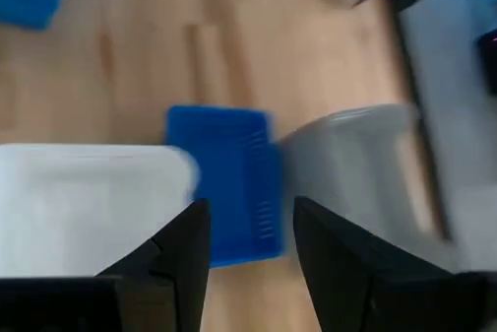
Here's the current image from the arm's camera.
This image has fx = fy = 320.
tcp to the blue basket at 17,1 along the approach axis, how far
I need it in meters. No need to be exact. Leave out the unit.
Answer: 0.22
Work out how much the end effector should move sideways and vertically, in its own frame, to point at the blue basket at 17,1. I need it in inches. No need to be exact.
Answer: left: 8; up: 3
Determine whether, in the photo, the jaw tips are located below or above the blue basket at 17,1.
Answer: below
